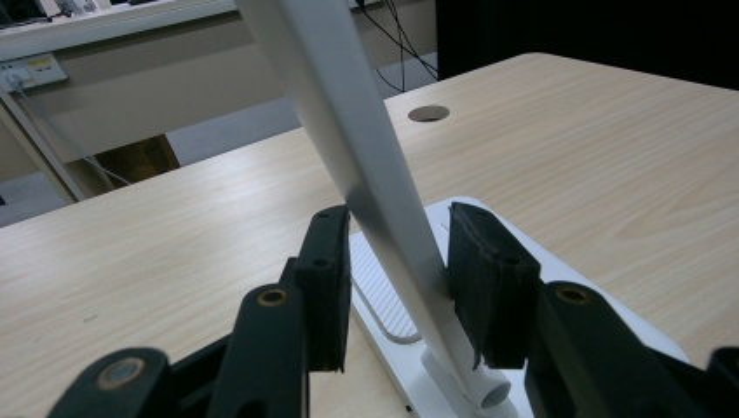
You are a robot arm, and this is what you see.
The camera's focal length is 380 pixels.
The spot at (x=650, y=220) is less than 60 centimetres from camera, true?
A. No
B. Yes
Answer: B.
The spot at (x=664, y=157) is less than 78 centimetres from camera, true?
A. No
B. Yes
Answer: B.
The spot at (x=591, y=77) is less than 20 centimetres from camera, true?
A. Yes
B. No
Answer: B.
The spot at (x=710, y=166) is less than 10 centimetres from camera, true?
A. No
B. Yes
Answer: A.
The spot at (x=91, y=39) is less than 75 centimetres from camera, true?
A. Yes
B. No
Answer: B.
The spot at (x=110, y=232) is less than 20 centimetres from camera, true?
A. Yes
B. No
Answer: B.
